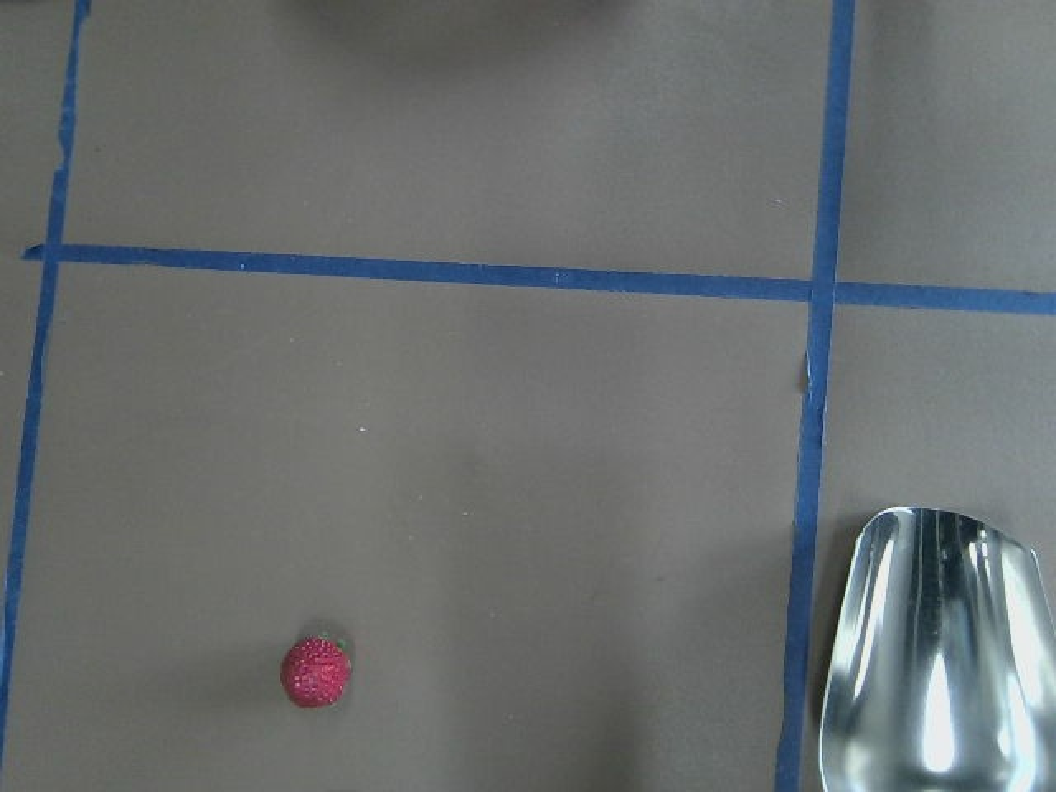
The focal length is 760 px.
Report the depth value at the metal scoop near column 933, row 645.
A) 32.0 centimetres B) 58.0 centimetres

A

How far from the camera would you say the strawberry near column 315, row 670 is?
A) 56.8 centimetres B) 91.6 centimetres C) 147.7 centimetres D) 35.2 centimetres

D

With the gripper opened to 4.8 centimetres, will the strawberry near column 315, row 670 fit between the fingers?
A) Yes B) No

A

